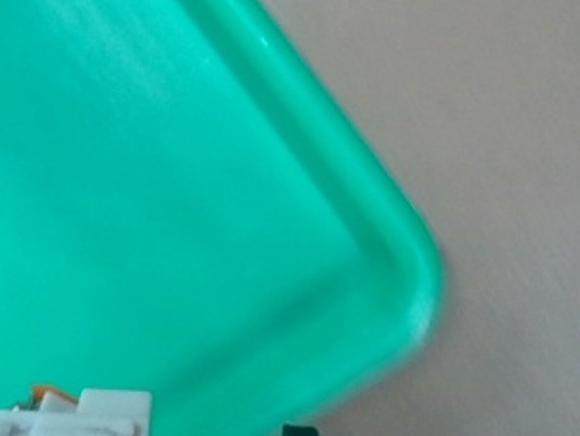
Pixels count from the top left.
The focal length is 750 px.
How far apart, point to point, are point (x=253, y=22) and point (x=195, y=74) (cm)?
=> 3.6 cm
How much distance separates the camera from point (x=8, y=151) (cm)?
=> 25.2 cm
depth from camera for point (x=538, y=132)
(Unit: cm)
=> 24.0 cm
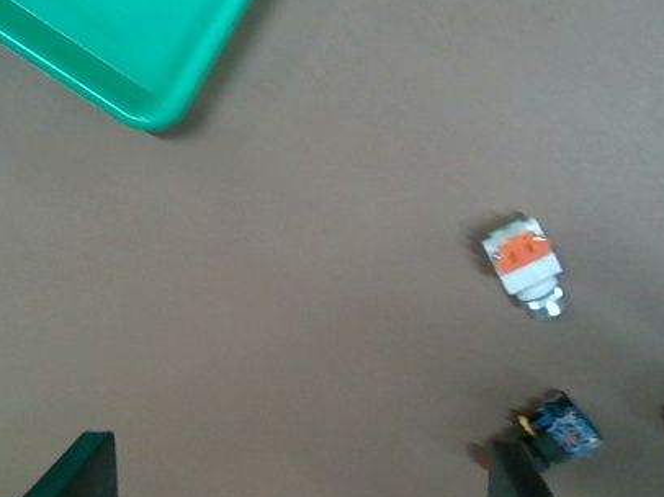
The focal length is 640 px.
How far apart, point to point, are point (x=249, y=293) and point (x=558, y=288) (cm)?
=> 21.1 cm
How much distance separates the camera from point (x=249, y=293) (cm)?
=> 45.2 cm
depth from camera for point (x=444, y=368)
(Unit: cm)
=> 45.9 cm
